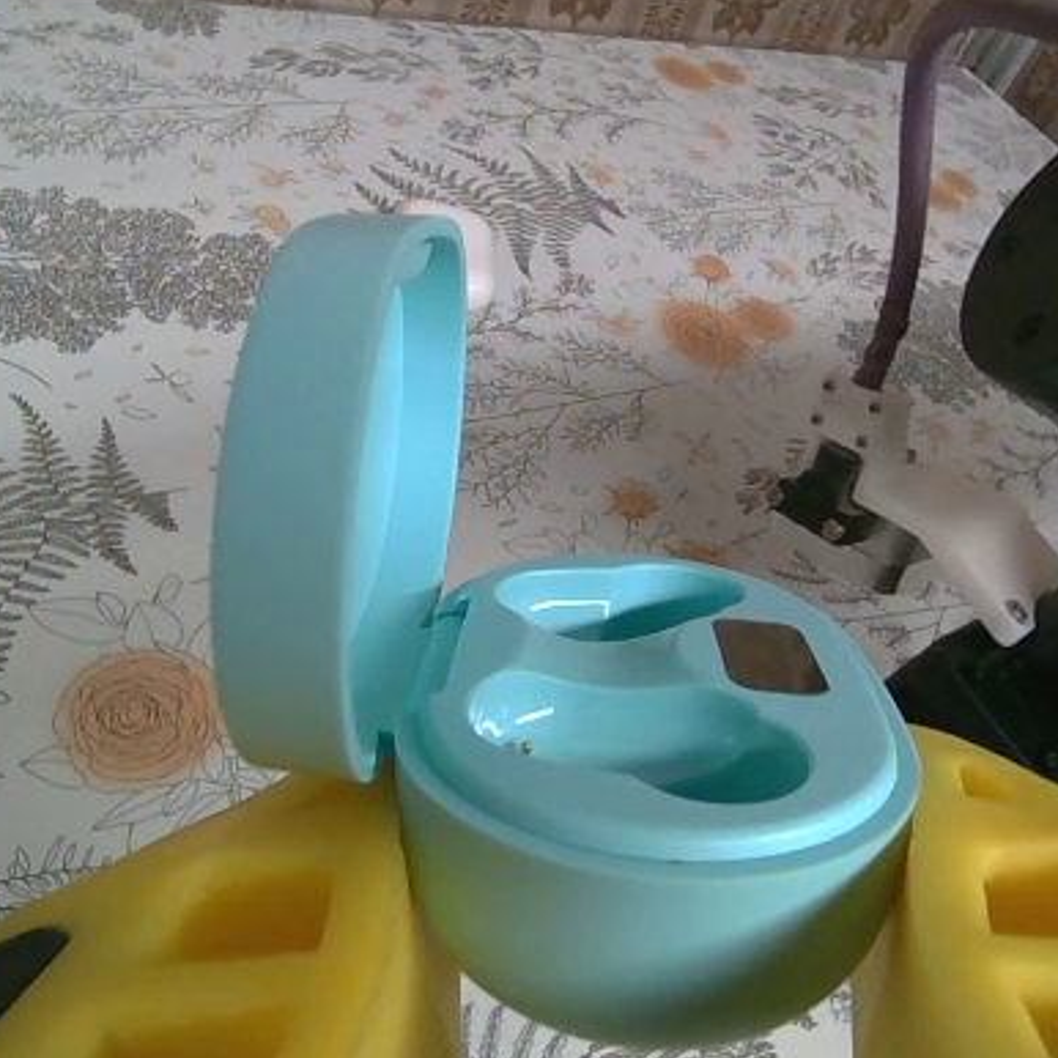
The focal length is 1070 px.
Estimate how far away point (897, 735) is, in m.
0.079
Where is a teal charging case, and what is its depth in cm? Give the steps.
Location: (667, 870)
Endpoints: (237, 371), (827, 990)
Span in the image = sqrt((827 - 237)^2 + (990 - 371)^2) = 855 px
Actual span: about 5.4 cm
Distance = focal length * actual span / span in the image = 1070 * 5.4 / 855 = 6.8 cm
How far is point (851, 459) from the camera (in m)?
0.271
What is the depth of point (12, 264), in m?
0.374
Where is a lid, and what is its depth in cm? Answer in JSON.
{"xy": [343, 417], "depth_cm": 5.9}
